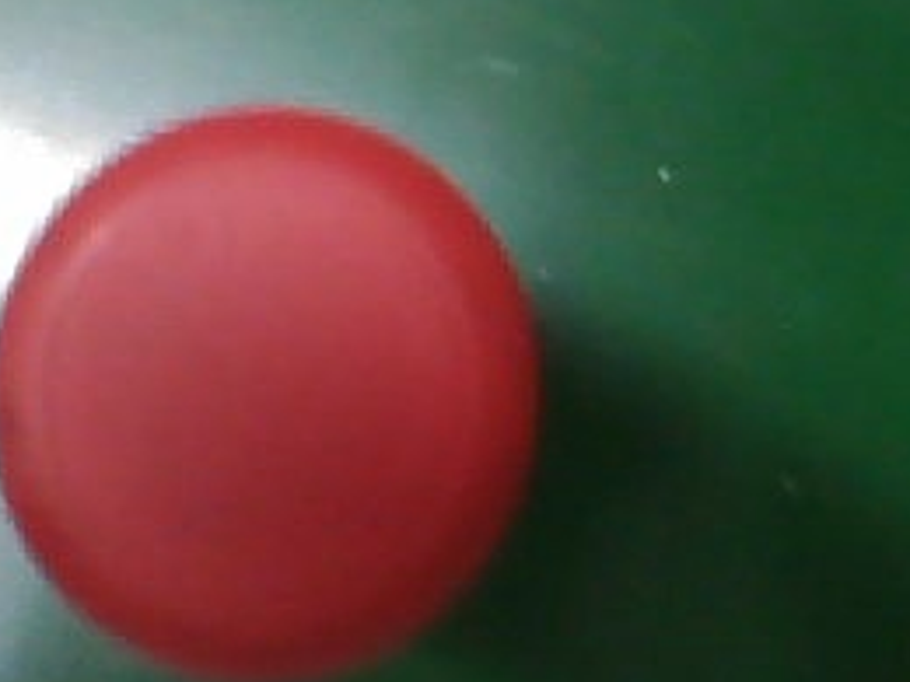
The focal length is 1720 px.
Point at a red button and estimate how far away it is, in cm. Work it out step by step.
Pixel: (267, 354)
Edge pixels: (69, 593), (465, 198)
Size in pixels = sqrt((465 - 69)^2 + (593 - 198)^2) = 559 px
True size ≈ 4.0 cm
Distance from the camera = focal length * true size / size in pixels = 1720 * 4.0 / 559 = 12.3 cm
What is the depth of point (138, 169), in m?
0.126
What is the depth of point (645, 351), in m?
0.194
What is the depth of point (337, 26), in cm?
19.7
